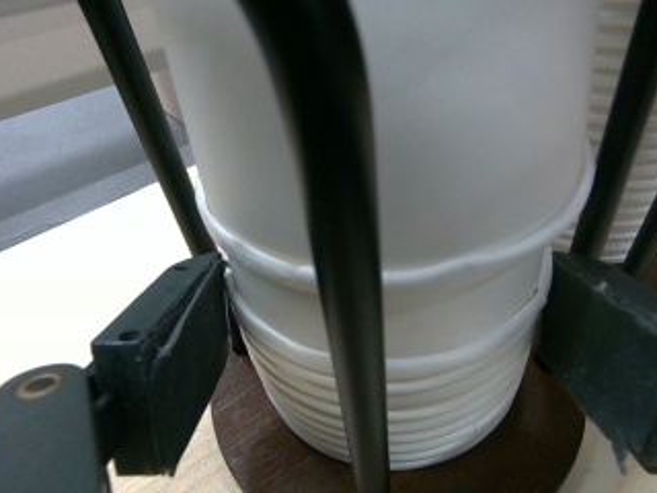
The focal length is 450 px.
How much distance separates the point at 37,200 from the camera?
1466mm

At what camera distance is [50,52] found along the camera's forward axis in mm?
1198

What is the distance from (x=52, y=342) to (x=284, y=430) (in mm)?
102

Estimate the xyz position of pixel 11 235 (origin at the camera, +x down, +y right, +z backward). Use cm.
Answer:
(-3.3, -92.1, -133.2)

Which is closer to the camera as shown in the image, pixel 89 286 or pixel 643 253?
pixel 643 253

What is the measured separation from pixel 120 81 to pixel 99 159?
1760mm

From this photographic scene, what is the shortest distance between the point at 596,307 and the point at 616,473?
65 mm

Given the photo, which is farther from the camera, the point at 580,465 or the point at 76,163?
the point at 76,163

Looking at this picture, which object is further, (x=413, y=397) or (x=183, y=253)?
(x=183, y=253)

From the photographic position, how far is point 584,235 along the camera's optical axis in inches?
3.17

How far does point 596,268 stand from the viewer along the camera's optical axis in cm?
8.0

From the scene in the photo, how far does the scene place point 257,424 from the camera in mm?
120

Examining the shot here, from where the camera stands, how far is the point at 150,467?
0.068 metres

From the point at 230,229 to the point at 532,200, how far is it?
0.042 metres

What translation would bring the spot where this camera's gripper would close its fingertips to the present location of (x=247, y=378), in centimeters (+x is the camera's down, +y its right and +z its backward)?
(3.1, -3.9, -1.8)

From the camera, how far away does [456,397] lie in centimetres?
7.8

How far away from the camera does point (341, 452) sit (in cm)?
10.3

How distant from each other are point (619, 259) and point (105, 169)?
1.687 metres

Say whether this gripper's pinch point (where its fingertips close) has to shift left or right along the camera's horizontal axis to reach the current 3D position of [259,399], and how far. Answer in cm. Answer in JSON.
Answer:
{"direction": "left", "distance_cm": 3.4}

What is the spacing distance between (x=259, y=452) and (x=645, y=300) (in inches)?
3.65

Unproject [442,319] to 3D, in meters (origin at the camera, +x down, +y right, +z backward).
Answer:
(0.010, 0.016, -0.063)

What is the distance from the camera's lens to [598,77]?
0.109 m

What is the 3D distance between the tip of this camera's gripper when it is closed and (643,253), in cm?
7.5

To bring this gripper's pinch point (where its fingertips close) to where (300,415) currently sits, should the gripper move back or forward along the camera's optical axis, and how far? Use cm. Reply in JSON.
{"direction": "back", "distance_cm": 2.5}

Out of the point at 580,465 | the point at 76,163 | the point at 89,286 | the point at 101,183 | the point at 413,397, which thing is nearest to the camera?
the point at 413,397

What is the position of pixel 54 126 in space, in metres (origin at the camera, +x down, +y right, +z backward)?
(-0.503, -1.145, -1.908)

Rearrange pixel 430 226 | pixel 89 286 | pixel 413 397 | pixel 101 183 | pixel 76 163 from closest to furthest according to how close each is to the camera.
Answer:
pixel 430 226 → pixel 413 397 → pixel 89 286 → pixel 101 183 → pixel 76 163
